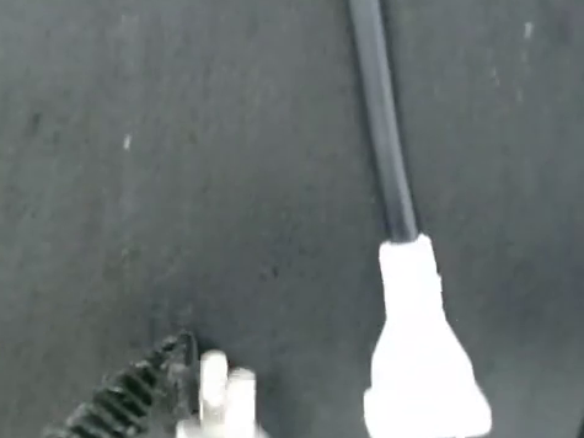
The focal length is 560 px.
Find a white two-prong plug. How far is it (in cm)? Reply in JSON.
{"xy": [424, 398], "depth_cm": 12.2}
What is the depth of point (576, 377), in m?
0.125
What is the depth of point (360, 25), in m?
0.091
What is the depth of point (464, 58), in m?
0.095
